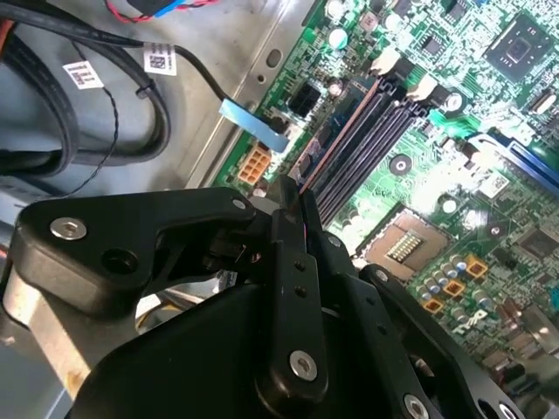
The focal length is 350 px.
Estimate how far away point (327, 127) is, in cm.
17.1
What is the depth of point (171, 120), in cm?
19.0
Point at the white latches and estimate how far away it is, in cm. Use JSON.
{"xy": [384, 61], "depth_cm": 14.5}
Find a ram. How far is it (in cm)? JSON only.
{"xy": [346, 132], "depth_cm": 16.7}
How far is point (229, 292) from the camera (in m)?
0.083
